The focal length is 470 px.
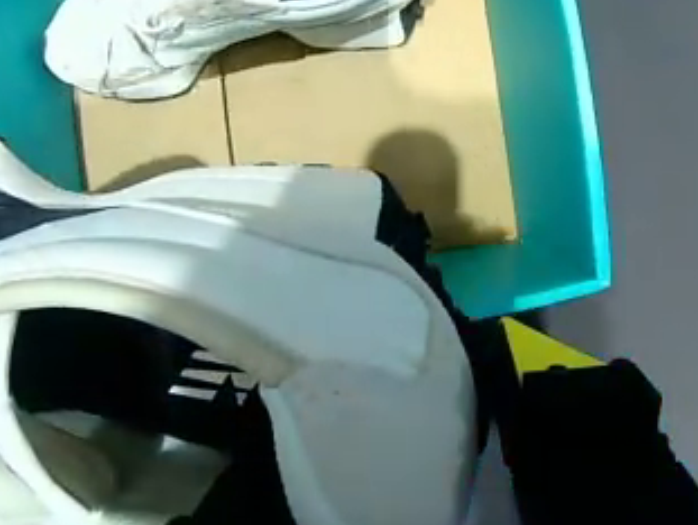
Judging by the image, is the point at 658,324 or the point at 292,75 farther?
the point at 658,324

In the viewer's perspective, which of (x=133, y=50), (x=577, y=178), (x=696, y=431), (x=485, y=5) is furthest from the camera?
(x=696, y=431)

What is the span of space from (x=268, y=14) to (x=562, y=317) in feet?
1.083

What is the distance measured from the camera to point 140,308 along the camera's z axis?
87 millimetres

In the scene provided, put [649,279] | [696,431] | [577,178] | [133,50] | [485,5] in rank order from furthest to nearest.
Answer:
[696,431] > [649,279] > [485,5] > [133,50] > [577,178]

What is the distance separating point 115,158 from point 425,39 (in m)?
0.268

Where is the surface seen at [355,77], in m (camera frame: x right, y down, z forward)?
(0.002, -0.136, 0.334)

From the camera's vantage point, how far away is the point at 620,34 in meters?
0.324

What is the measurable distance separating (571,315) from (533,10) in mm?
261

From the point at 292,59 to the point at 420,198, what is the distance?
143 millimetres

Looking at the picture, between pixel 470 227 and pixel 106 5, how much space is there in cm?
30.9

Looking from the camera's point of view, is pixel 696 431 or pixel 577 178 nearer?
pixel 577 178

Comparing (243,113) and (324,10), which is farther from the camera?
(243,113)

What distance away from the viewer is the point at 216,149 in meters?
0.351

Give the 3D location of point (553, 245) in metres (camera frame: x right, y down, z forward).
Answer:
(0.129, -0.008, 0.285)

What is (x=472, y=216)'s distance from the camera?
1.171ft

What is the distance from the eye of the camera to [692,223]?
14.22 inches

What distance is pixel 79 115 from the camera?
34.6 cm

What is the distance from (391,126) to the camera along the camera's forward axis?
0.342m

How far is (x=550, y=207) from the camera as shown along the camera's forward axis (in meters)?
0.279

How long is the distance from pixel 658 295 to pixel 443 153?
248mm

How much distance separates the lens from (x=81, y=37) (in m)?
0.263

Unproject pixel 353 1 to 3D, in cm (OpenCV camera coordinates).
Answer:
(-0.2, -14.5, 24.0)
